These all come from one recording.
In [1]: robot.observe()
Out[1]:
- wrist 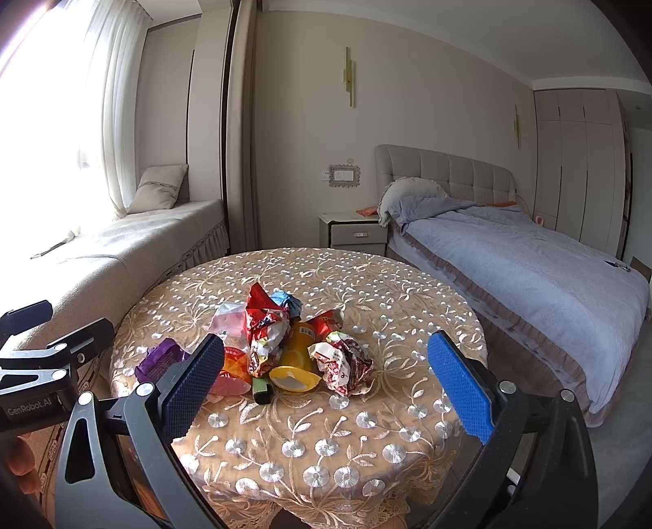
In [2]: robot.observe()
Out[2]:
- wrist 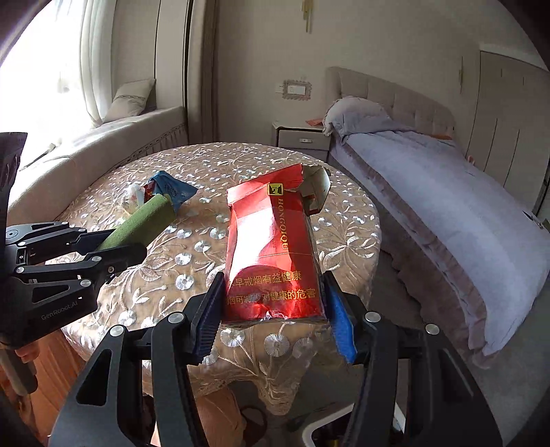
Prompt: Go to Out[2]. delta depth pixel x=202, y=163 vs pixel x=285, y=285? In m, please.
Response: about 0.47 meters

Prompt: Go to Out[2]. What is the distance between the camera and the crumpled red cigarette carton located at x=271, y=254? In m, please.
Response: about 0.10 meters

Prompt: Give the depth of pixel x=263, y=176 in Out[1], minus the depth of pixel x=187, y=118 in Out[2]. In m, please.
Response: 0.55 meters

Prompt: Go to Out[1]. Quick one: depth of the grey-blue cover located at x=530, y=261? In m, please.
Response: about 0.86 meters

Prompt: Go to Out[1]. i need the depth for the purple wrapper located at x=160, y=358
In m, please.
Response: about 0.25 meters

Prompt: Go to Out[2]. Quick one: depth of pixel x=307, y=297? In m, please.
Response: about 0.09 meters

